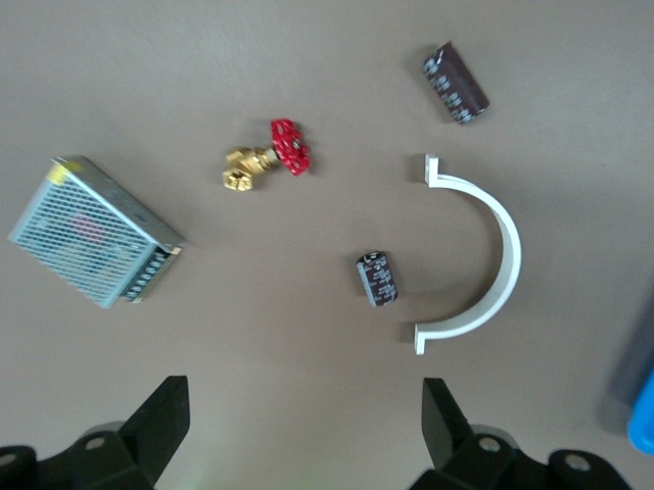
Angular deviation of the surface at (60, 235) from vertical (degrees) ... 82
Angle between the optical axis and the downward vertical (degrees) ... 19
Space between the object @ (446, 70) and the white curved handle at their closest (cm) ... 3.3
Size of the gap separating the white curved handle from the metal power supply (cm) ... 23.8
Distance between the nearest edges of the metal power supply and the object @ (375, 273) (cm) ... 17.3
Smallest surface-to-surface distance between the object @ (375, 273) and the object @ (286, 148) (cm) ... 10.2
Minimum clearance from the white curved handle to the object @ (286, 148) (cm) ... 10.1
